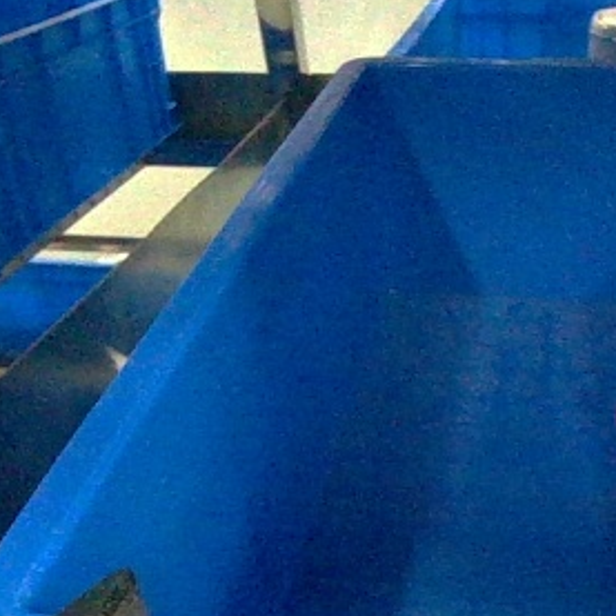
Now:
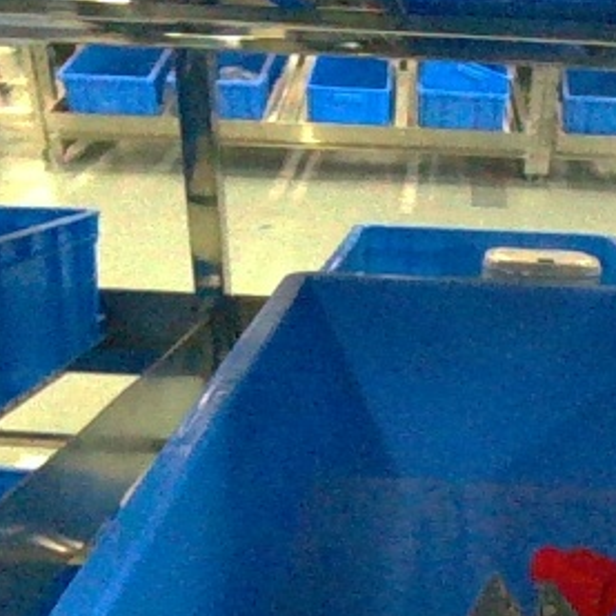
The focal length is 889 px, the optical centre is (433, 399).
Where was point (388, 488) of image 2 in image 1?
[467, 306]
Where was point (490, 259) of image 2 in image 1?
[598, 24]
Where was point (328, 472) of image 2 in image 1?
[401, 290]
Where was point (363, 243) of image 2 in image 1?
[451, 8]
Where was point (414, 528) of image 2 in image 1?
[495, 356]
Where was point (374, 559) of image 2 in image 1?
[448, 394]
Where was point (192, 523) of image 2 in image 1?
[192, 409]
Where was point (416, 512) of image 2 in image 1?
[498, 337]
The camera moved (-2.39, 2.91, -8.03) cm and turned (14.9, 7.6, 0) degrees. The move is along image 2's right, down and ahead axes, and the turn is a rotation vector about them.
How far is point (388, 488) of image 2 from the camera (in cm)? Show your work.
Same point in image 1: (467, 306)
Lens distortion: small
Corrected for the turn = (467, 306) rotated by (-14.9, -7.6, 0) degrees = (348, 539)
Parallax in y = 539 - 488 = 51 px
Pixels from centre = 539 - 399 = 140 px
Depth = (focal length · move down - pixels from centre · move ahead) / parallax = (889 · 2.91 - 140 · (-8.03)) / 51 = (2586.99 - (-1124.2)) / 51 = 3711.19 / 51 = 72.8 cm
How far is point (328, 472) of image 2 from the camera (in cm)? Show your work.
Same point in image 1: (401, 290)
Lens distortion: small
Corrected for the turn = (401, 290) rotated by (-14.9, -7.6, 0) degrees = (281, 523)
Parallax in y = 523 - 472 = 51 px
Pixels from centre = 523 - 399 = 124 px
Depth = (focal length · move down - pixels from centre · move ahead) / parallax = (889 · 2.91 - 124 · (-8.03)) / 51 = (2586.99 - (-995.72)) / 51 = 3582.71 / 51 = 70.2 cm
